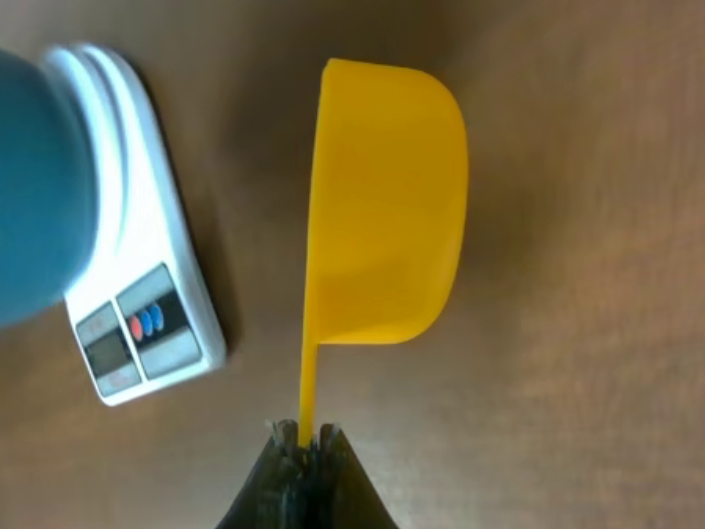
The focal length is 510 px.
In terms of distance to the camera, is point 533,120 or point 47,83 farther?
point 47,83

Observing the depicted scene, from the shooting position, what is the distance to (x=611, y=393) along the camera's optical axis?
6.03 inches

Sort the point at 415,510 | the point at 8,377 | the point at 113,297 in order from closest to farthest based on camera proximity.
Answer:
the point at 415,510, the point at 113,297, the point at 8,377

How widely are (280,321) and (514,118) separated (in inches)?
5.41

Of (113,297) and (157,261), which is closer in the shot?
(157,261)

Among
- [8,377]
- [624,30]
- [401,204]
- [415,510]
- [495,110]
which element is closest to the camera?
[401,204]

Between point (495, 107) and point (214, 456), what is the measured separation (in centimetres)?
24.0

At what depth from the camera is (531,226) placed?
16.3cm

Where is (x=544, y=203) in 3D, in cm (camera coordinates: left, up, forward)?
(-5.8, 1.9, 16.0)

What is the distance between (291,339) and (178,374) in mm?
83

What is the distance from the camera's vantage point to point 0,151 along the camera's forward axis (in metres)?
0.21

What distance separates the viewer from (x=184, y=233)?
0.883 feet

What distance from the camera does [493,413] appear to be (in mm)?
177

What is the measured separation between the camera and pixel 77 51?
0.959 feet

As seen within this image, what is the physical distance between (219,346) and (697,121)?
8.53 inches

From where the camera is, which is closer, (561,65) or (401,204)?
(401,204)

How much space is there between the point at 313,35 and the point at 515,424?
16.9 cm

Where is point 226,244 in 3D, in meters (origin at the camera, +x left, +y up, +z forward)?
(0.066, 0.011, 0.262)

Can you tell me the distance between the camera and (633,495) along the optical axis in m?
0.15

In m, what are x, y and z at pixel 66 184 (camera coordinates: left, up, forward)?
(0.143, 0.040, 0.245)

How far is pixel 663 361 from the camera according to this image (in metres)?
0.14

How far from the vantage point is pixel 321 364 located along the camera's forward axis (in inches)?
8.98

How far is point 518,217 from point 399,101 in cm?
7.4
